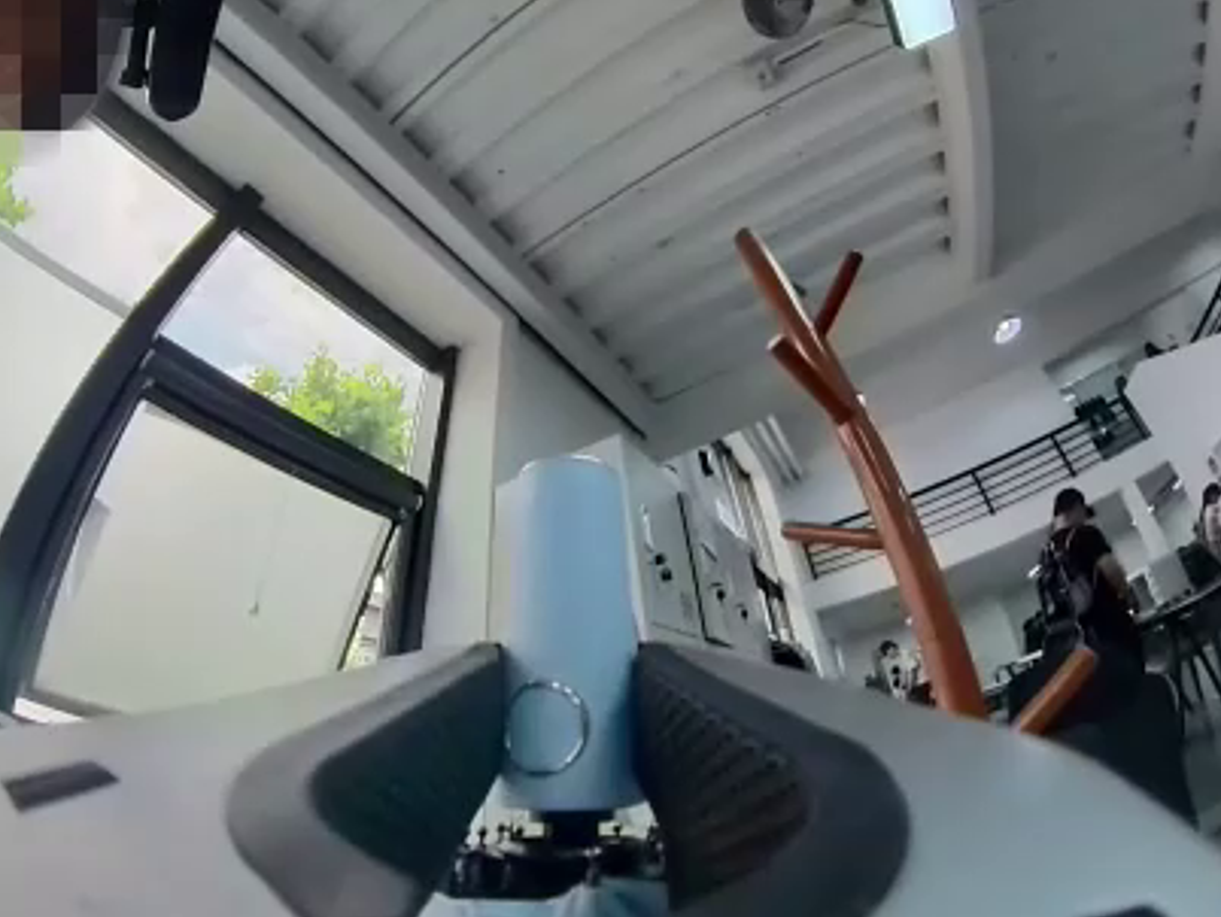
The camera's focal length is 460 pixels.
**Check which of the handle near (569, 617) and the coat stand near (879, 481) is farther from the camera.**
coat stand

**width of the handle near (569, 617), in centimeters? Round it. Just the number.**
3

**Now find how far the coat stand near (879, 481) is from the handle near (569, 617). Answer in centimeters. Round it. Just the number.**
32

